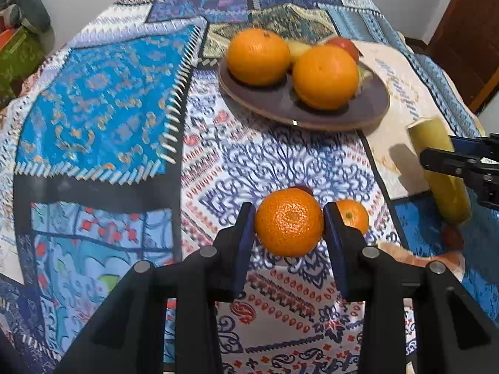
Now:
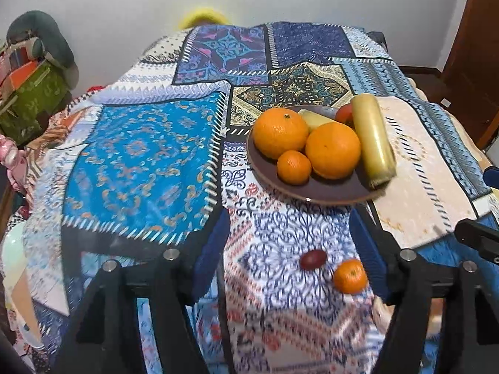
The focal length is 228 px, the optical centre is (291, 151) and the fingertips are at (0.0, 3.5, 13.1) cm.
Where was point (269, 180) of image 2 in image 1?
[244, 102]
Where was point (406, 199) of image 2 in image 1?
[402, 140]
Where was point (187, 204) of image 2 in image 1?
[145, 134]
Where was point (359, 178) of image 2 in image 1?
[349, 111]
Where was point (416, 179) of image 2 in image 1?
[411, 121]
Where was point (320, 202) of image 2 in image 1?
[305, 125]
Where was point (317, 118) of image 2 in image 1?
[302, 46]
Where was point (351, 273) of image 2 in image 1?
[347, 216]
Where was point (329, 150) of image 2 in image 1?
[323, 72]
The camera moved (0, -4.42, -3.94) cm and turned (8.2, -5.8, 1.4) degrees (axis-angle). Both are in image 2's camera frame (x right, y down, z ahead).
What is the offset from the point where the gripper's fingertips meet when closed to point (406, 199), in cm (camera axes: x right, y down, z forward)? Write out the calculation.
In image 1: (402, 140)
Lens distortion: too large to triangulate
Depth ≈ 25.6 cm
Right of the camera ≈ 14.5 cm
Down from the camera ≈ 6.1 cm
Offset = (right, down, depth) − fingertips = (14.5, 6.1, 25.6) − (0.0, 3.5, 13.1) = (14.5, 2.6, 12.5) cm
Between the fingers? no
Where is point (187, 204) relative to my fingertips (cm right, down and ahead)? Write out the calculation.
In image 1: (145, 134)
Lens distortion: too large to triangulate
Depth ≈ 22.6 cm
Right of the camera ≈ -11.3 cm
Down from the camera ≈ 5.8 cm
Offset = (right, down, depth) − fingertips = (-11.3, 5.8, 22.6) − (0.0, 3.5, 13.1) = (-11.3, 2.3, 9.5) cm
Between the fingers? no
